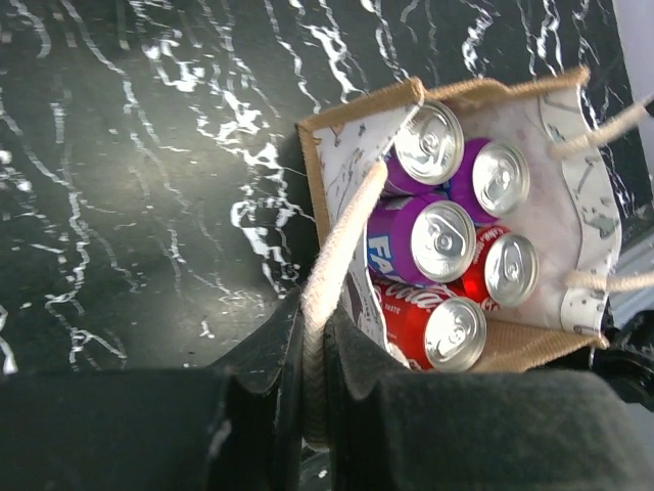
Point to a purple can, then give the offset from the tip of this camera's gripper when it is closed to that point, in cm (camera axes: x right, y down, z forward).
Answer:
[404, 247], offset (5.5, -2.0, 10.4)

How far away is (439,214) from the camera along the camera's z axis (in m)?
0.258

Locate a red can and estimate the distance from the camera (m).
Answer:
(409, 312), 0.268 m

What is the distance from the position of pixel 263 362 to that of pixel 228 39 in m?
0.305

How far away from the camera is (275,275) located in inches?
13.44

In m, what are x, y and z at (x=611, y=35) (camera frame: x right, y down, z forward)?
(0.360, -0.262, 0.488)

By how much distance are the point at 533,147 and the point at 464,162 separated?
0.214ft

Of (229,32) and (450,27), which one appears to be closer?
(229,32)

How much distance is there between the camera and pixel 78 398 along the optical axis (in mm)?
32

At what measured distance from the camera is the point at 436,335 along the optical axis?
26.3 cm

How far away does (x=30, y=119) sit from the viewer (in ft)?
0.878

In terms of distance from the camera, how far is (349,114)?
0.257 metres

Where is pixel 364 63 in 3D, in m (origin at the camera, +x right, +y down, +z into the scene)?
(0.041, -0.167, 0.361)

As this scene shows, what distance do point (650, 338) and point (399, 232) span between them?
0.975ft

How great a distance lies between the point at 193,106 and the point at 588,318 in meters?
0.344

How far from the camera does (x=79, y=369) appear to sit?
28.8cm

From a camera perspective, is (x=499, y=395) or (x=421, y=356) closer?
(x=499, y=395)

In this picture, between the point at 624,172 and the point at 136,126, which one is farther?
the point at 624,172

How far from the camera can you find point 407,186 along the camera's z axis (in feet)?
0.839
